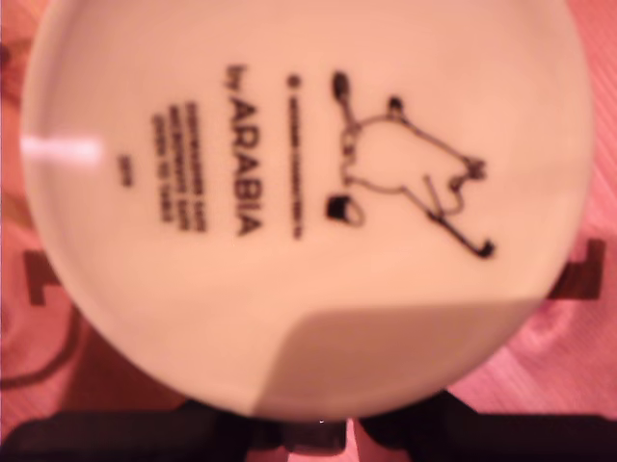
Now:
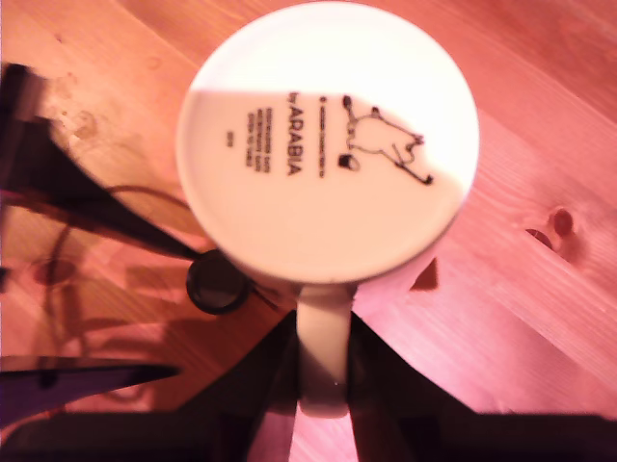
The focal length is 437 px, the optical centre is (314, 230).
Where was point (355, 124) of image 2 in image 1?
moved
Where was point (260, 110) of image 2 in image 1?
moved
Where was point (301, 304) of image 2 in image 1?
moved
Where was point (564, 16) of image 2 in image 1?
out of view
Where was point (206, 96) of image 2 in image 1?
moved
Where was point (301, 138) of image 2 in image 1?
moved
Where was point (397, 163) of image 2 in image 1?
moved
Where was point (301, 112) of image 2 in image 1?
moved
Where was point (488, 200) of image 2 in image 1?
out of view
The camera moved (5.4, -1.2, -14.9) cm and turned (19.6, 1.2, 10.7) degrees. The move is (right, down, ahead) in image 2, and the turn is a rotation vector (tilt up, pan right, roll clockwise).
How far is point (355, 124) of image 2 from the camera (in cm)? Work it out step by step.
Same point in image 1: it moved, so can't triangulate
Estimated depth ≈ 9.2 cm
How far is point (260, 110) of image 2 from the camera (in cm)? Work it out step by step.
Same point in image 1: it moved, so can't triangulate
Estimated depth ≈ 9.5 cm
